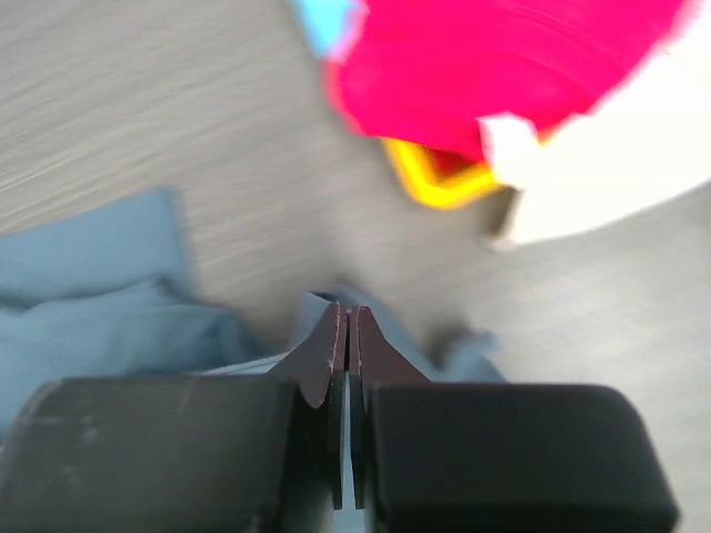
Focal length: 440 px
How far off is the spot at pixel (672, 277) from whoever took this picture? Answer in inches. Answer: about 11.7in
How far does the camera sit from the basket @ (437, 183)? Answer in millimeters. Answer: about 268mm
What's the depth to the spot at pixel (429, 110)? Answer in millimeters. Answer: about 250mm
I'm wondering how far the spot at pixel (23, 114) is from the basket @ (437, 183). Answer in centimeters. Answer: about 38.2cm
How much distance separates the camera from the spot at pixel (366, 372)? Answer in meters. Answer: about 0.089m
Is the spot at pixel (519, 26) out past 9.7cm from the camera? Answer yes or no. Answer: yes
